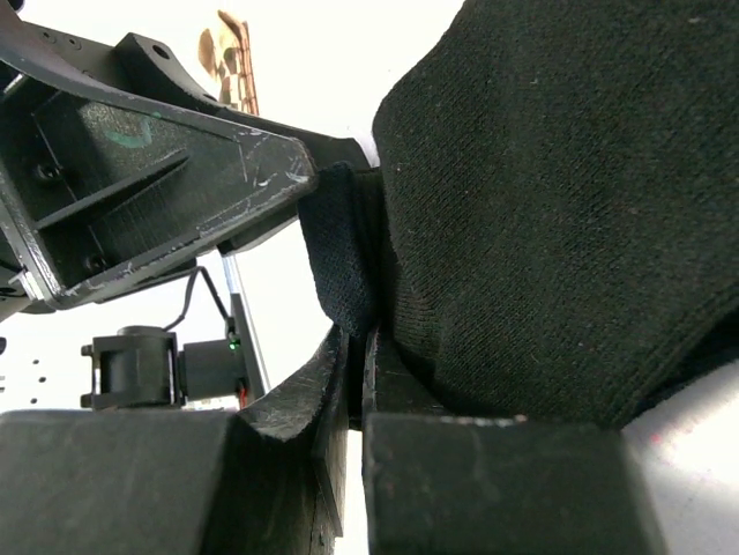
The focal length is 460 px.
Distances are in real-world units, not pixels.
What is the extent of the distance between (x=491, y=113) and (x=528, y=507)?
2.95 inches

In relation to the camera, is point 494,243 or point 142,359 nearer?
point 494,243

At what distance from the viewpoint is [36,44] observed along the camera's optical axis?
139mm

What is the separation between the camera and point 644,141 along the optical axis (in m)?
0.062

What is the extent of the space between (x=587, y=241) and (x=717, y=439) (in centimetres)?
3.3

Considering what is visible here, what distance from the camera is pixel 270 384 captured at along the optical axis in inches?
16.14

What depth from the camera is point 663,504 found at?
2.71 inches

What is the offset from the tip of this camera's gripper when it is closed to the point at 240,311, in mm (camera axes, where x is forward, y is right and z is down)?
(375, -154, 24)

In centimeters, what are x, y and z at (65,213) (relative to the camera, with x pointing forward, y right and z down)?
(13.1, -9.2, -1.8)

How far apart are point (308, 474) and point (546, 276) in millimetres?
53

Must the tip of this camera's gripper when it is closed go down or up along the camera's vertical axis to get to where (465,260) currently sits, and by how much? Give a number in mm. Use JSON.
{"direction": "up", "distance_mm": 22}

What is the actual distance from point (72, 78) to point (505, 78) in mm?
121

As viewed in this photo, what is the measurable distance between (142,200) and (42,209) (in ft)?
0.095

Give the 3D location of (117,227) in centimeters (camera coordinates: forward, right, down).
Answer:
(14.0, -8.2, -1.5)

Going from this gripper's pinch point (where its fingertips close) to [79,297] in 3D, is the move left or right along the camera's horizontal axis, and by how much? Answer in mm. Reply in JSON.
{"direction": "left", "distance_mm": 83}

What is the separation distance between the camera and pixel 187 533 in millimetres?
29

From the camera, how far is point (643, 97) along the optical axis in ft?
0.202

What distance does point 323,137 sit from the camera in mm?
163

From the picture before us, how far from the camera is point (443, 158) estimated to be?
9.6 cm

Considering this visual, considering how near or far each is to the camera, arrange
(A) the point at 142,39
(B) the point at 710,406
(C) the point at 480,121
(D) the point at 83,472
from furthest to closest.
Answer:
(A) the point at 142,39, (C) the point at 480,121, (B) the point at 710,406, (D) the point at 83,472

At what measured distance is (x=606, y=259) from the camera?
69 millimetres

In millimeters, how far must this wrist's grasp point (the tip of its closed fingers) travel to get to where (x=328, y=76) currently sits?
118

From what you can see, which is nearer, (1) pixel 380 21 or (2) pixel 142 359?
(1) pixel 380 21

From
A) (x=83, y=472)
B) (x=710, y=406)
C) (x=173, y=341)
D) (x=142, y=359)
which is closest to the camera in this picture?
(x=83, y=472)

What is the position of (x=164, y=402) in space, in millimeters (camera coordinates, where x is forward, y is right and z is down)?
(440, -209, 124)

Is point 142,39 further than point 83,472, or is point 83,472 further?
point 142,39

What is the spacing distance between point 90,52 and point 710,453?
0.230 m
